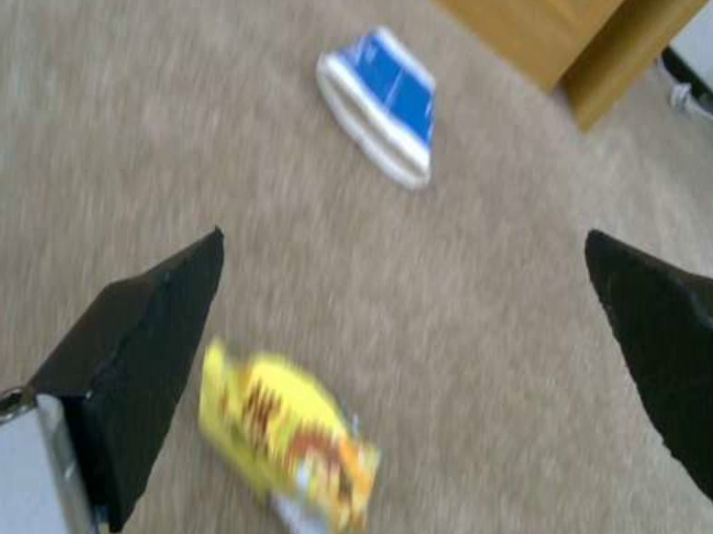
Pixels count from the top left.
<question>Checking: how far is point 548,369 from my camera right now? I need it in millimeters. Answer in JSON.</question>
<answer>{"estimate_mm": 447}</answer>
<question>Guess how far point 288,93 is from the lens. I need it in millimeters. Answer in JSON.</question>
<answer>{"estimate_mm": 405}</answer>
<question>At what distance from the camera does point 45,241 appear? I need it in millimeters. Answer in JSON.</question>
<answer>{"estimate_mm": 259}</answer>
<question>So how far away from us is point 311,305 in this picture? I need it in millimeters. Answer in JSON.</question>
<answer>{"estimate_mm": 332}</answer>
